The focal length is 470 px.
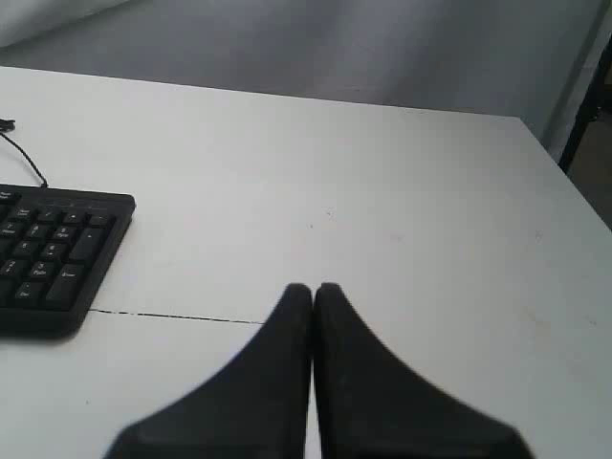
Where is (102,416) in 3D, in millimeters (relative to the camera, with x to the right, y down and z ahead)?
(-114, 116, 268)

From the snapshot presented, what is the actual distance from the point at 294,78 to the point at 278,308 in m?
0.874

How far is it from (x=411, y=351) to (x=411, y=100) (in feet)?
2.335

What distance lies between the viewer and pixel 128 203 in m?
0.397

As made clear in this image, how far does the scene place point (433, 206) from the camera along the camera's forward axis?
1.553 ft

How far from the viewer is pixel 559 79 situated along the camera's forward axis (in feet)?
3.024

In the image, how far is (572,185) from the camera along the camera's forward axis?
53.6cm

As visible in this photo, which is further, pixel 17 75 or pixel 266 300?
pixel 17 75

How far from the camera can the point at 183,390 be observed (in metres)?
0.285

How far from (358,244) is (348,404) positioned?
0.353 metres

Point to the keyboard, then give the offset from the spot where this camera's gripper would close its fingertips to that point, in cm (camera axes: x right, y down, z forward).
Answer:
(53, 252), offset (-18.1, -0.3, 21.8)

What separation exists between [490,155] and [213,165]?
331mm

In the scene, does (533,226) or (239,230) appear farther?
(533,226)

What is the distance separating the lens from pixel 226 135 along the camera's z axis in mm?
553

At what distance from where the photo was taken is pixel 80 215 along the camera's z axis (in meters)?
0.373

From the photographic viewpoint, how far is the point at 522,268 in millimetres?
409

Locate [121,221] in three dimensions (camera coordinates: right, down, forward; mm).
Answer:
(-148, 9, 381)

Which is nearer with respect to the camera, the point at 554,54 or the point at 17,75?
the point at 17,75
